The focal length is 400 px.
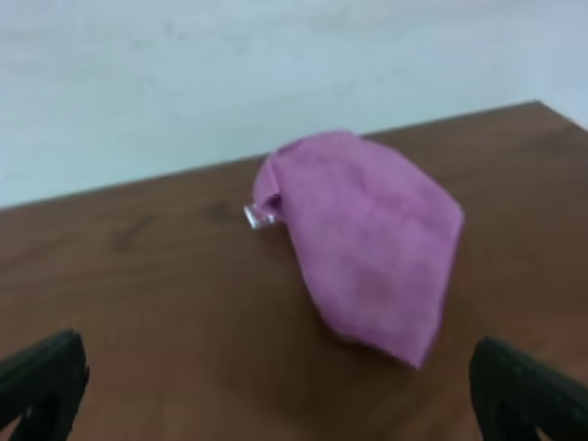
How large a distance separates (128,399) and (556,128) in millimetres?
541

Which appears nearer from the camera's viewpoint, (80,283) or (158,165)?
(80,283)

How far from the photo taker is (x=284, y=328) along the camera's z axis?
0.304 meters

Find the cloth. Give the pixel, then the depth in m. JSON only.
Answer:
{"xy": [370, 246], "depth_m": 0.346}

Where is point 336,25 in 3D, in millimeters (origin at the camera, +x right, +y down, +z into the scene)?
(44, -206, 420)

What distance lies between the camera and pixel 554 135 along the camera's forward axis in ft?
1.581

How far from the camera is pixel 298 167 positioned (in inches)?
15.25

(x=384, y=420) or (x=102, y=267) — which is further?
(x=102, y=267)

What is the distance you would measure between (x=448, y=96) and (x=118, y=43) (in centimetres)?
39.4

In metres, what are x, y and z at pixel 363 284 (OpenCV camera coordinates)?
(0.054, 0.051, 0.317)

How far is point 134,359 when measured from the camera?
0.938 feet

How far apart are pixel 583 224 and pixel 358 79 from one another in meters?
0.270

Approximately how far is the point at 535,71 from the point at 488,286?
361 millimetres

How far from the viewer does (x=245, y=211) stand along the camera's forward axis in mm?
396

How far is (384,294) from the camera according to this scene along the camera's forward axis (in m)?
0.312

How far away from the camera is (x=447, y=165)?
443 millimetres

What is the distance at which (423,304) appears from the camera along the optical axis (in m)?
0.308
